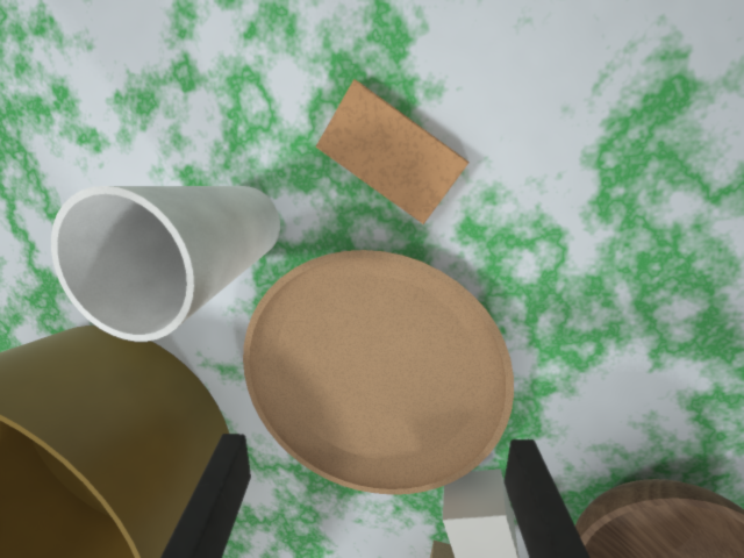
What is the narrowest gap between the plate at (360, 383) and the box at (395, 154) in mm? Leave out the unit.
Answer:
20
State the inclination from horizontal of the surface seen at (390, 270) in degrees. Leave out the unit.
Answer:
32
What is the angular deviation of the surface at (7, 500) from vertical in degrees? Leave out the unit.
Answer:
6
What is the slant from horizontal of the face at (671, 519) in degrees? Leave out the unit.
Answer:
0
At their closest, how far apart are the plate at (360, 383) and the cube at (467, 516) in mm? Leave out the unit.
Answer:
5
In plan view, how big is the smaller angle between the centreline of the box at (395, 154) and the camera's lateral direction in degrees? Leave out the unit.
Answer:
34
